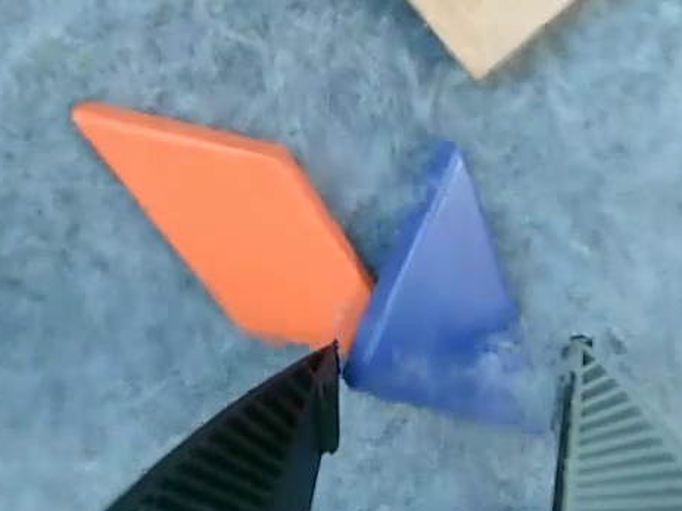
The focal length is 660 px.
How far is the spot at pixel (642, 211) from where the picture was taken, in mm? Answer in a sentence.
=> The estimated depth of the spot at pixel (642, 211) from the camera is 121mm.
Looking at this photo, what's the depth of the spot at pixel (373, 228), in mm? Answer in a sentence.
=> In this image, the depth of the spot at pixel (373, 228) is roughly 124mm.
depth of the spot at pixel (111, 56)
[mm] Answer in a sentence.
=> The z-distance from the camera to the spot at pixel (111, 56) is 112mm.
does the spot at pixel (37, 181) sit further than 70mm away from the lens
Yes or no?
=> yes
